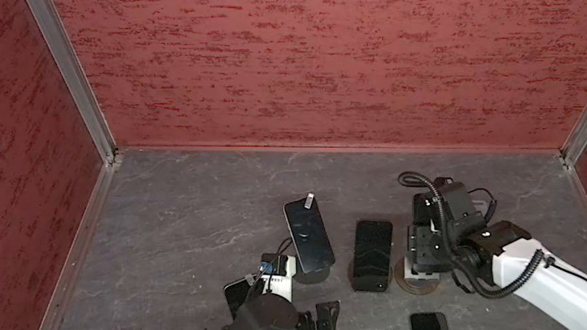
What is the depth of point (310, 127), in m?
1.214
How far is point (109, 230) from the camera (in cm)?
107.9
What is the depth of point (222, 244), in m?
1.058
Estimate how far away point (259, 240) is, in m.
1.066
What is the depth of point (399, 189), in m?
1.164
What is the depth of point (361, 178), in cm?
118.9
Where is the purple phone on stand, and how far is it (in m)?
(307, 228), 0.962 m
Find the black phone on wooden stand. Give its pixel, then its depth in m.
(372, 240), 0.921 m
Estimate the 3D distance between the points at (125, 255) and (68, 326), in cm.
17.5
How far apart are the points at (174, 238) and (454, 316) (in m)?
0.613
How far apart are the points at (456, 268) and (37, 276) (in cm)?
81.8
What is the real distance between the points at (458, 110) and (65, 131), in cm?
90.8
